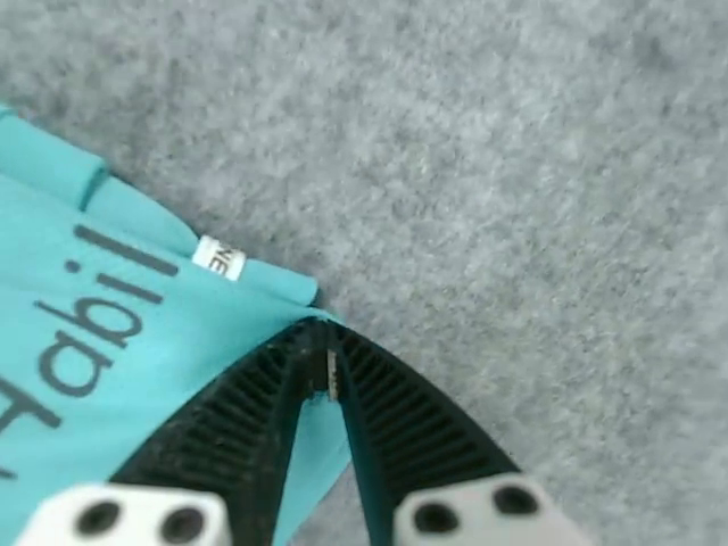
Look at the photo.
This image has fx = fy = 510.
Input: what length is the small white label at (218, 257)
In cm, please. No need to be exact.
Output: 1 centimeter.
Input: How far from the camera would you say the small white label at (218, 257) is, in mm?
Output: 121 millimeters.
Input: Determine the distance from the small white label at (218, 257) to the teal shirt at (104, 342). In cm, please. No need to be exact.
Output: 3 centimeters.
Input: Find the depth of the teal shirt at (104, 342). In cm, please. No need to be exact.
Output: 12 centimeters.
